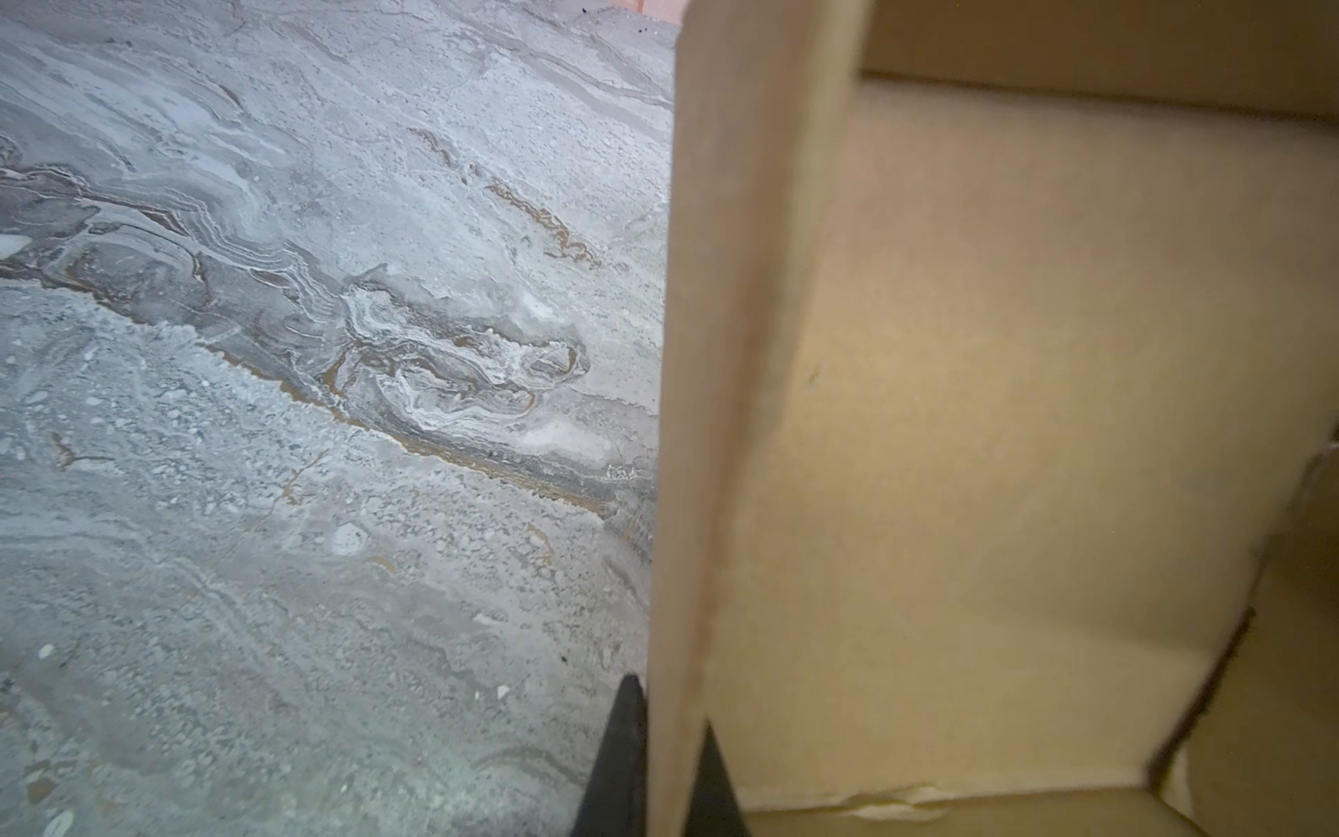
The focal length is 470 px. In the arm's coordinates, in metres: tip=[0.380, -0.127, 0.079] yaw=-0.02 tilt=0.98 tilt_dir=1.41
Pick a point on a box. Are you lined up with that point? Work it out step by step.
Box: at (1001, 385)
Going straight down, the gripper lands at: (616, 696)
Gap right in the picture ≈ 0.083 m
Gap up in the picture ≈ 0.064 m
Picture right, in the arm's axes = (cos(yaw), sin(yaw)) = (cos(-0.02), sin(-0.02)) = (1.000, -0.020)
Picture up, in the arm's axes = (-sin(yaw), cos(yaw)) = (0.020, 1.000)
Move = gap right × picture right + gap up × picture up = 0.083 × (1.000, -0.020) + 0.064 × (0.020, 1.000) = (0.084, 0.062) m
New position = tip + move = (0.380, -0.127) + (0.084, 0.062) = (0.464, -0.065) m
Length of the move = √(0.084² + 0.062²) = 0.104 m
Lined up (within 0.02 m)? 0.104 ≥ 0.02, so no
